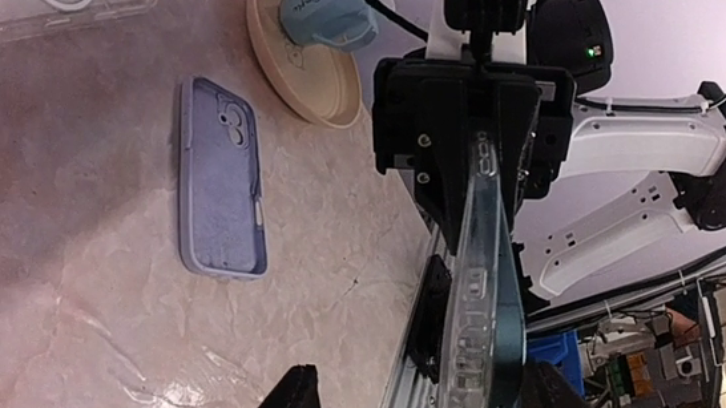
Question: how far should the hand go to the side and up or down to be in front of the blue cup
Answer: Left: 9.2cm and up: 1.3cm.

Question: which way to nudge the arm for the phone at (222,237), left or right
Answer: Left.

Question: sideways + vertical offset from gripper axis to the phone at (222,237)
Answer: Left: 13.4cm and down: 10.1cm.

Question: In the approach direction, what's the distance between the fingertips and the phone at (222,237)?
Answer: 18.7cm.

